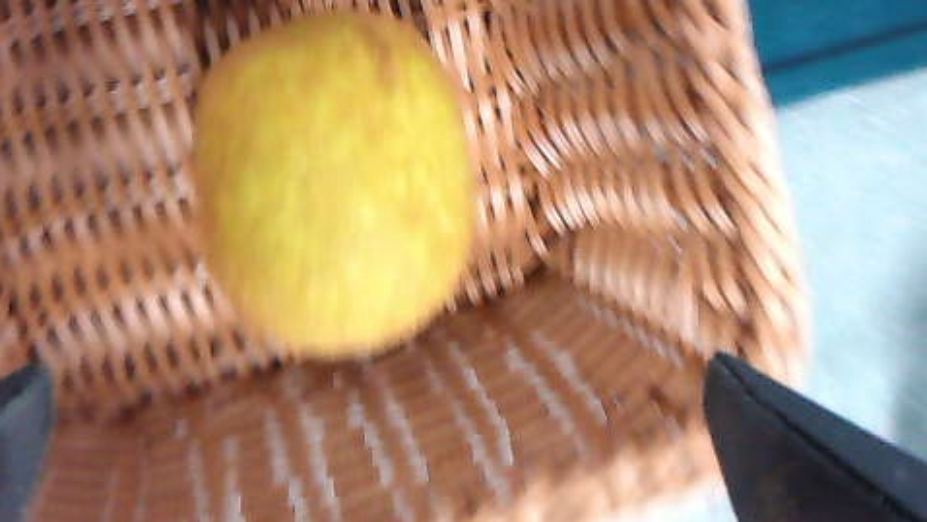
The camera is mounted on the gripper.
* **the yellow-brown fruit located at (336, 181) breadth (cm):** 5.6
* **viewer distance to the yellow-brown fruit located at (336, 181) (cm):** 16.5
